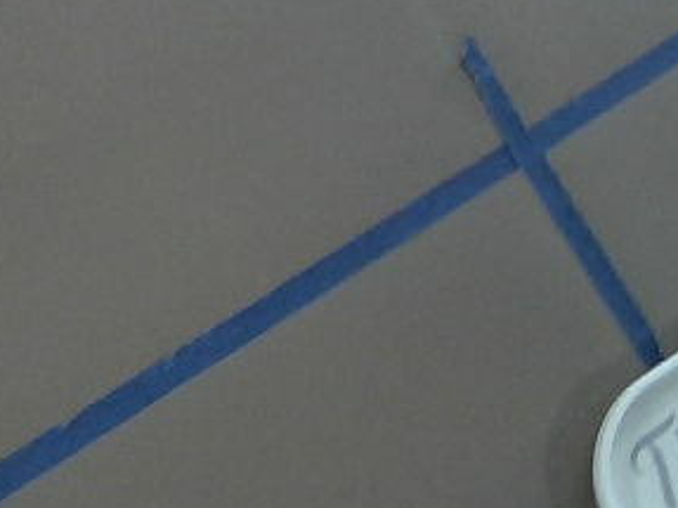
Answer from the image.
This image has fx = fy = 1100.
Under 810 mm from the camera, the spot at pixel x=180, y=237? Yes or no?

yes

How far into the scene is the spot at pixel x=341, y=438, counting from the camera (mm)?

~331 mm

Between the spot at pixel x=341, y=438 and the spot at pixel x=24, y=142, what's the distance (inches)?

~5.0 in

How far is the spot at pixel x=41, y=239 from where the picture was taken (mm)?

~329 mm

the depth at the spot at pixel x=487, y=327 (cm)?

~34.1 cm

